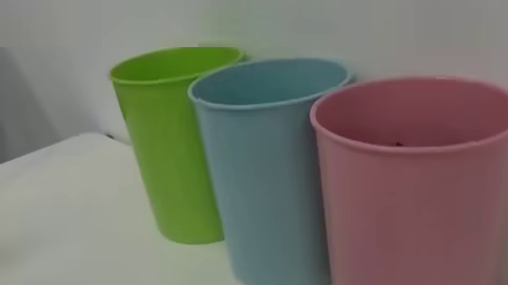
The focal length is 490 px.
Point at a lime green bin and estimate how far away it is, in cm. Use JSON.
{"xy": [154, 99], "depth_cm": 53.6}
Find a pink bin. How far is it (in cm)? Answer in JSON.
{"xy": [414, 198], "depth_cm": 33.9}
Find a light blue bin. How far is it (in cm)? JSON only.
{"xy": [259, 138], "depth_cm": 43.6}
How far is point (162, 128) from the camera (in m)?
0.55
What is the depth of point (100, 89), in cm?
94.1
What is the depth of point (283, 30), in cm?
56.0
